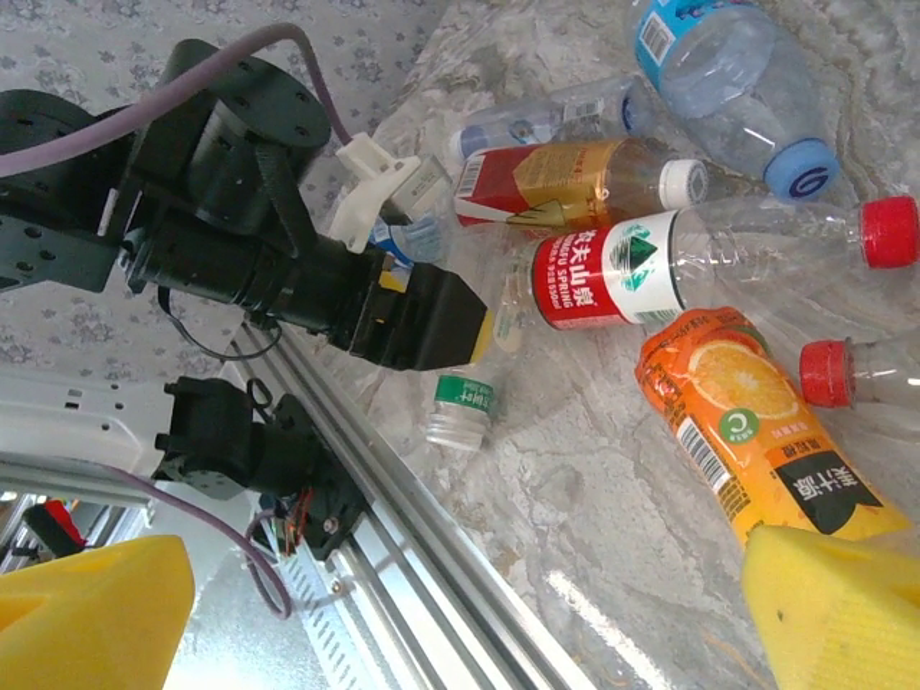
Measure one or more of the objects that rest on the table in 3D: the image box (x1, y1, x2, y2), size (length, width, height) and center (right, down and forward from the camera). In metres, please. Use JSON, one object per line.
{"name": "clear bottle blue cap", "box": [763, 138, 840, 201], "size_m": [0.031, 0.016, 0.048], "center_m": [0.185, -0.085, 0.296]}

